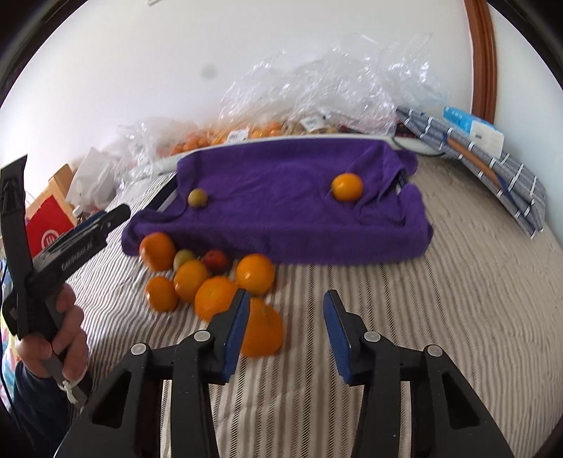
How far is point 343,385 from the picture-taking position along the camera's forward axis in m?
0.117

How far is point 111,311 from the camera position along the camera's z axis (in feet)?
0.589

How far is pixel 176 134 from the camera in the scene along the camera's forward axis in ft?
1.322

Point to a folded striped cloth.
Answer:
[493,166]

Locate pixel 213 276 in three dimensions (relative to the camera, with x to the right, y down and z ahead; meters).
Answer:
(-0.069, 0.035, 0.195)

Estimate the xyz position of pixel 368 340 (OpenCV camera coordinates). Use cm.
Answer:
(3.2, 3.8, 7.2)

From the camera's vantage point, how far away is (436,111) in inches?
13.72

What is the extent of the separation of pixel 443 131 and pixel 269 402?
409mm

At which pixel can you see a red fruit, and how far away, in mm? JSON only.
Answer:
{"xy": [216, 261], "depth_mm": 194}

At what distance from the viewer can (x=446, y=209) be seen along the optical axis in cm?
21.7

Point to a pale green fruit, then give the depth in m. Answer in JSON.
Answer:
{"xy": [183, 258], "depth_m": 0.196}

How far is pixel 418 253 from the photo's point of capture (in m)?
0.167

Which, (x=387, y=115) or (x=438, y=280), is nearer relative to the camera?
(x=438, y=280)

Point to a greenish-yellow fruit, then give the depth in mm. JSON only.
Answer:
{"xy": [197, 198], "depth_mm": 266}

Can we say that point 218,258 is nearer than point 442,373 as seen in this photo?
No

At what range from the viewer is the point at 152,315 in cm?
17.6

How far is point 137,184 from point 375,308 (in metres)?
0.447

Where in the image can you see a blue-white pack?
(475, 130)

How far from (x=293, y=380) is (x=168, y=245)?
17.3 centimetres

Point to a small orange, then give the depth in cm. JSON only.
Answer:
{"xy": [347, 187], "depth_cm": 22.4}

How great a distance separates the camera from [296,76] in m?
0.367

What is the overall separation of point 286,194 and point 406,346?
8.33 inches

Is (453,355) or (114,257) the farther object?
(114,257)
